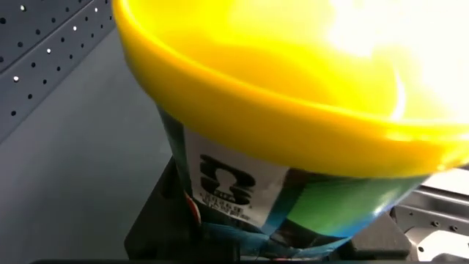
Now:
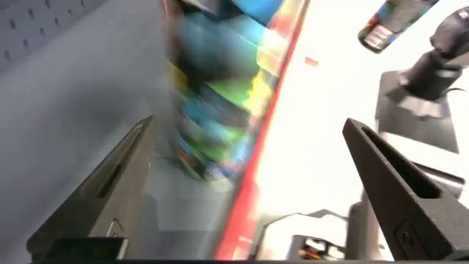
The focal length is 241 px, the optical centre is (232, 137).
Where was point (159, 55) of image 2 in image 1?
[153, 122]
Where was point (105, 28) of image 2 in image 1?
[87, 95]
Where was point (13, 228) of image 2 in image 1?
out of view
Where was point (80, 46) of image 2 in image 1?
[61, 124]
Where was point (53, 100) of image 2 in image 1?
[35, 205]
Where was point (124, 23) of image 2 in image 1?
[108, 85]
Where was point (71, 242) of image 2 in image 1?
on the gripper
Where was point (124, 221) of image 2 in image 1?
on the gripper
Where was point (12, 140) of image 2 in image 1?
out of view
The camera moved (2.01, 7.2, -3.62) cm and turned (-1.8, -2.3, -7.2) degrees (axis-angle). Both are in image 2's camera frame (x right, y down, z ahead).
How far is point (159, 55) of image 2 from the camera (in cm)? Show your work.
Match in image 1: (153, 122)
Lens distortion: small
With the camera's turn undone = (153, 122) rotated by (1.8, 2.3, 7.2) degrees = (166, 106)
Shift in y = 106 - 55 = 51 px
Pixels from centre = 106 - 137 = -31 px
Depth = (focal length * move down - pixels from centre * move ahead) / shift = (241 * 7.2 - (-31) * (-3.62)) / 51 = (1735.2 - 112.22) / 51 = 1622.98 / 51 = 31.8 cm
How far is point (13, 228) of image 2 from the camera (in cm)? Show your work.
Match in image 1: out of view, so can't triangulate
Depth ~ 19.2 cm
